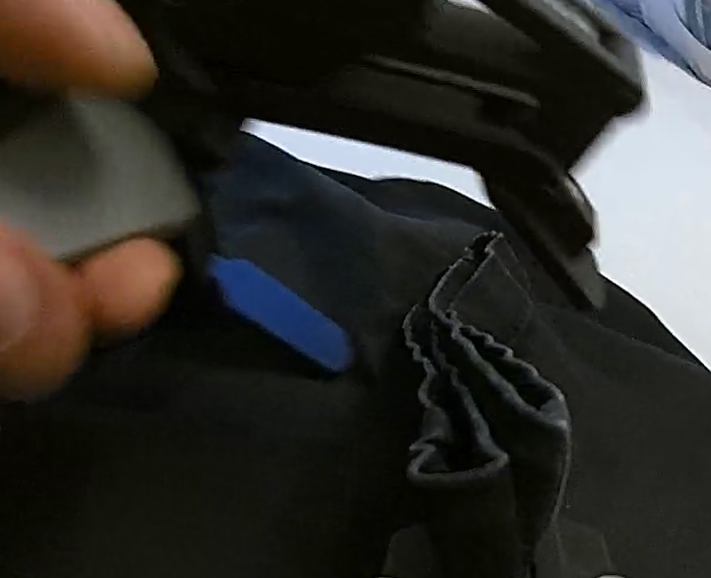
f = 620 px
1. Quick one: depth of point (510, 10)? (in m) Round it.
0.10 metres
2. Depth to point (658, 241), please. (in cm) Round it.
37 centimetres
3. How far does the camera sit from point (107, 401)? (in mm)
180 millimetres
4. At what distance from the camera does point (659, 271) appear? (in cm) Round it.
34 centimetres
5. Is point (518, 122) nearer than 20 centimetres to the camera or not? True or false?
true
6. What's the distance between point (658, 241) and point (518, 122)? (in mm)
290 millimetres
